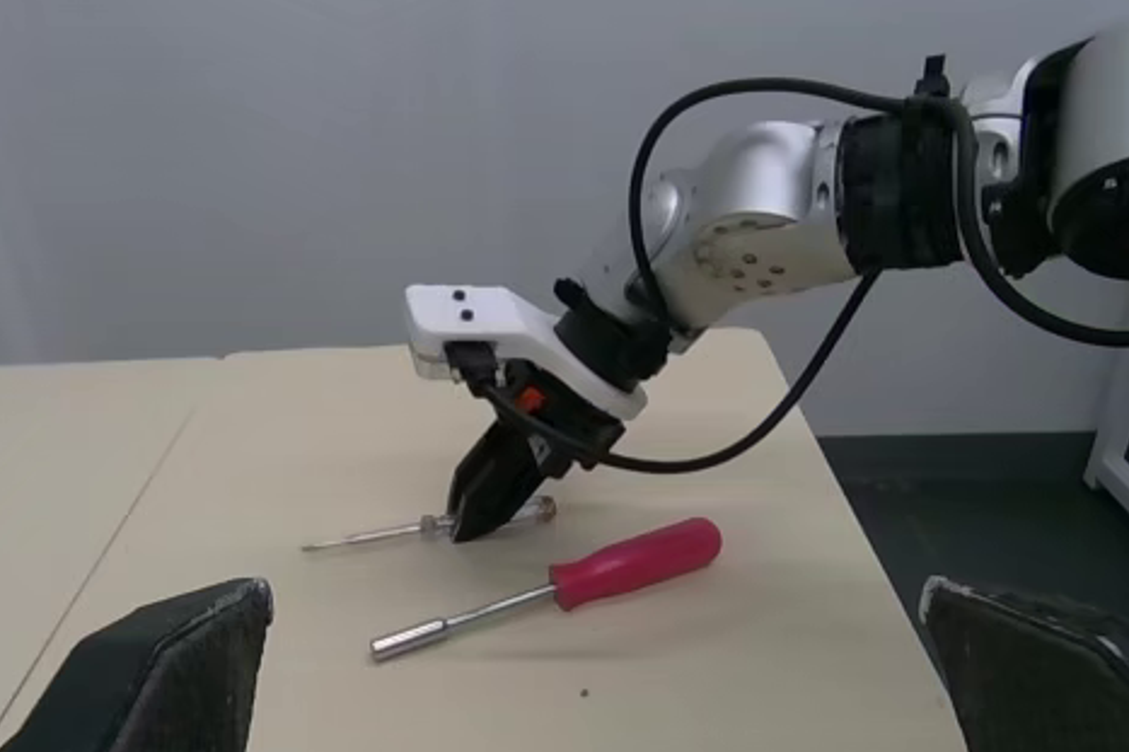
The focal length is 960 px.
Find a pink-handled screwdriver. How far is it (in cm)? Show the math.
Position in the image: (678, 550)
Edge pixels: (371, 651), (718, 535)
Apparent size = sqrt((718 - 371)^2 + (651 - 535)^2) = 366 px
Actual size: about 16.7 cm
Distance = focal length * actual size / apparent size = 960 * 16.7 / 366 = 43.8 cm
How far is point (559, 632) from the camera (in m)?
0.419
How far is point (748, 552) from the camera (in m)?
0.461
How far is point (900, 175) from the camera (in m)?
0.333
